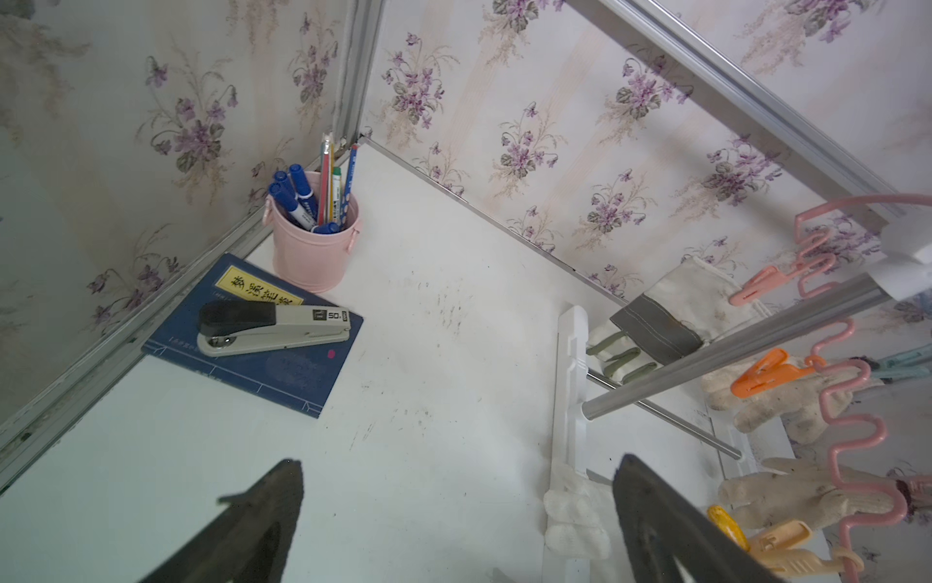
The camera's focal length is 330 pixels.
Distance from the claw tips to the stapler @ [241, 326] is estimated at 31.7 cm.
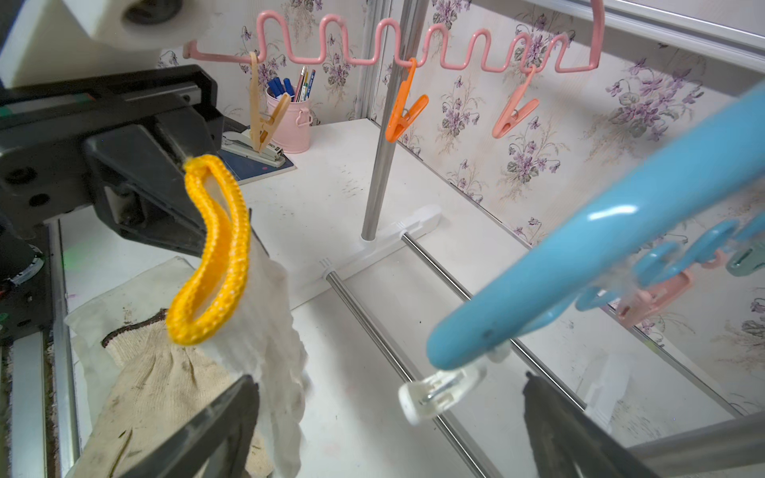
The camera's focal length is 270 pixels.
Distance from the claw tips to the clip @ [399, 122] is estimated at 26.3 cm.
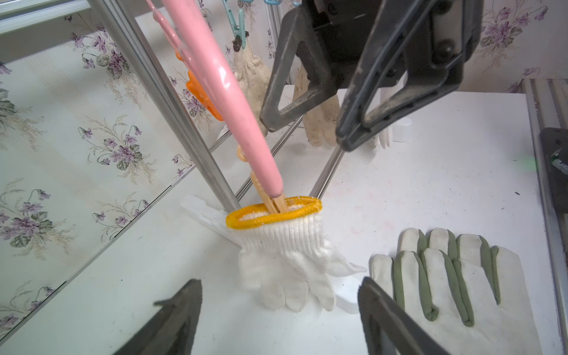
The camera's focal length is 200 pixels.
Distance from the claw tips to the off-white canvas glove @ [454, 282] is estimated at 28.5 cm.
